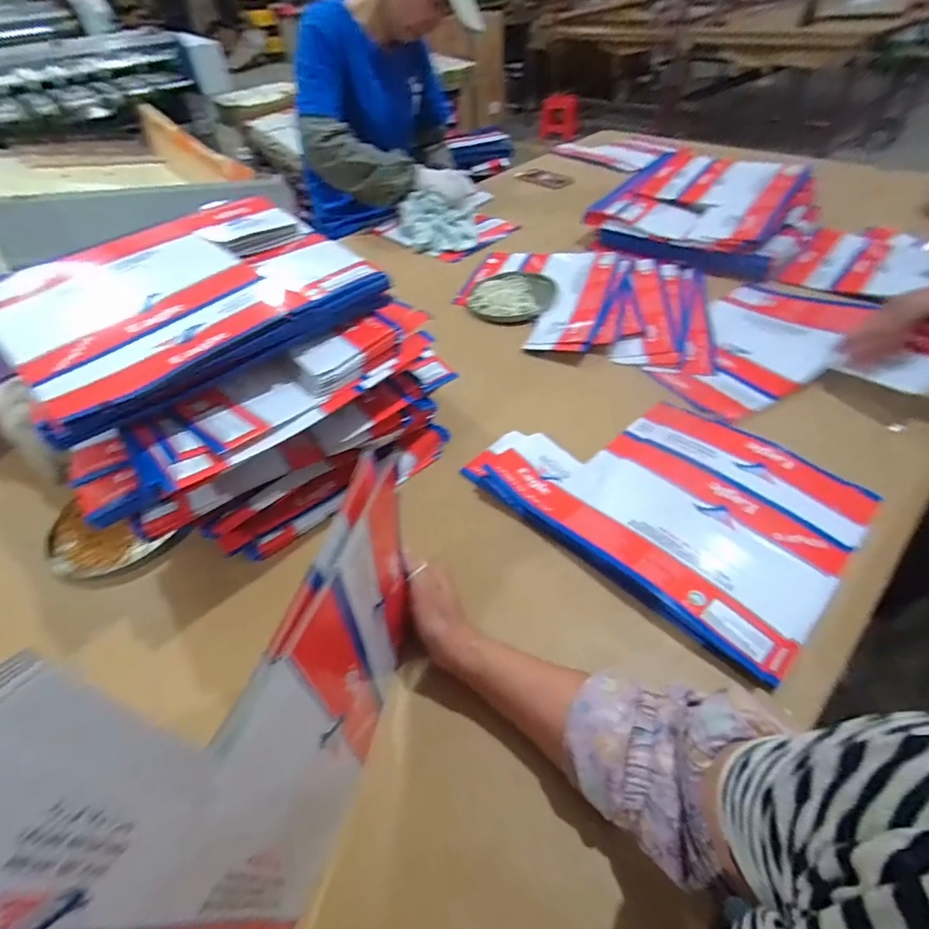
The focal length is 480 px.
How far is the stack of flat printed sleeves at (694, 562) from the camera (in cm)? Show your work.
Opposite edges: (499, 438), (806, 642)
True span ≈ 44.9 cm
Span in the image = √((806 − 499)² + (642 − 438)²) = 369 px
Depth = focal length × true span ÷ span in the image = 480 × 44.9 ÷ 369 = 58.4 cm
